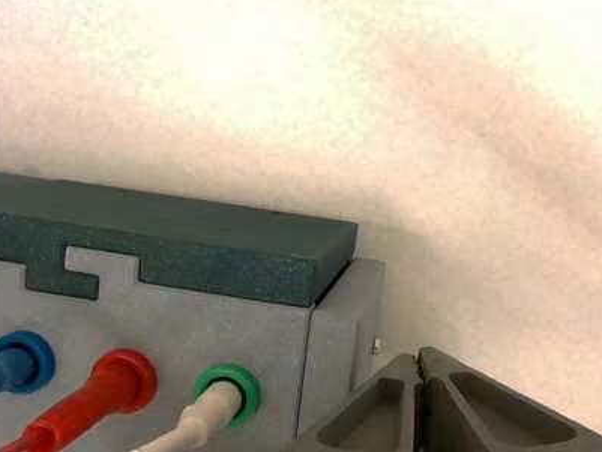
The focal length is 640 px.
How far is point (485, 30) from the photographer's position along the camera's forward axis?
0.205 m

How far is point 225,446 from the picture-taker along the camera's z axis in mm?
144

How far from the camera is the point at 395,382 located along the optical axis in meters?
0.111

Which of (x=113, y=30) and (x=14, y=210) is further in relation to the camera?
(x=113, y=30)

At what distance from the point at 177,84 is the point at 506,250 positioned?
0.126 meters

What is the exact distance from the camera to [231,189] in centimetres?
22.8

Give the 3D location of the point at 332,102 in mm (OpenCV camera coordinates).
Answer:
(11, -41, 218)

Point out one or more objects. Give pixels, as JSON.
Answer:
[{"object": "white plug", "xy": [185, 425]}]

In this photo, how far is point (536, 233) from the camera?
207 mm

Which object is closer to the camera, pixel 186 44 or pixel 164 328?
pixel 164 328

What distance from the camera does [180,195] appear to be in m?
0.232

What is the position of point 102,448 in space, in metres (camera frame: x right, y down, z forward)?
(-0.044, 0.051, 0.150)

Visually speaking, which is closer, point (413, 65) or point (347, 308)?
point (347, 308)

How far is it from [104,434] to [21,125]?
136mm

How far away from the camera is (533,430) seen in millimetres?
89

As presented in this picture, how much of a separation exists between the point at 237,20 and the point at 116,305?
117 millimetres

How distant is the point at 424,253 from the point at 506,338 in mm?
41

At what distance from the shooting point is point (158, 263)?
14.3 cm
